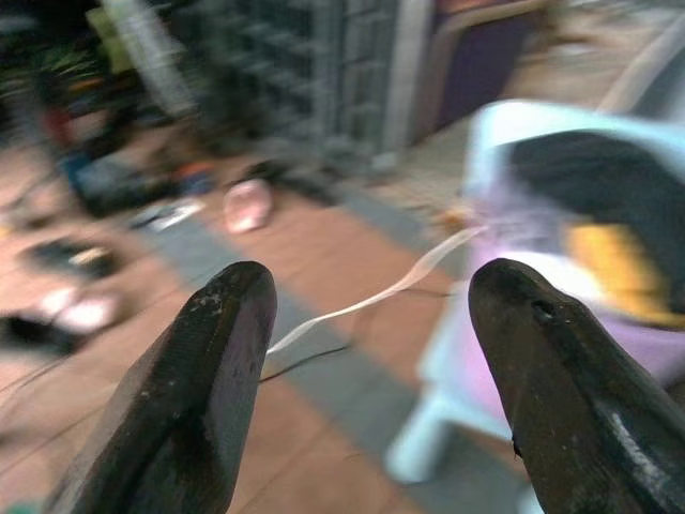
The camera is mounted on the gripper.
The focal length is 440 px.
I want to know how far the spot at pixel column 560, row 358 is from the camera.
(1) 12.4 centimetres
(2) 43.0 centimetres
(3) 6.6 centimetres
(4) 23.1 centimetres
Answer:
3
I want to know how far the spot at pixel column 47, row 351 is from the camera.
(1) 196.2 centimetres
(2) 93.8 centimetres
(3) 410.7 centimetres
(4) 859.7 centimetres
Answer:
2
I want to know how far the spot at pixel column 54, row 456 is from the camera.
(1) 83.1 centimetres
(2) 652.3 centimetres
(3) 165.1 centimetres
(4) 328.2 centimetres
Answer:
1
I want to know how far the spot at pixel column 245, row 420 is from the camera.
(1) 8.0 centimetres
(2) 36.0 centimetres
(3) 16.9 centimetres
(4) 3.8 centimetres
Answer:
1
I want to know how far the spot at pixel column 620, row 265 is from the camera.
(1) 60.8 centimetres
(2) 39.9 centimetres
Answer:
2
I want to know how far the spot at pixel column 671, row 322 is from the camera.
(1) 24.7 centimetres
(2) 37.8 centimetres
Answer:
2
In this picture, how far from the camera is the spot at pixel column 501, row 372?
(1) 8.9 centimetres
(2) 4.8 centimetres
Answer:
1
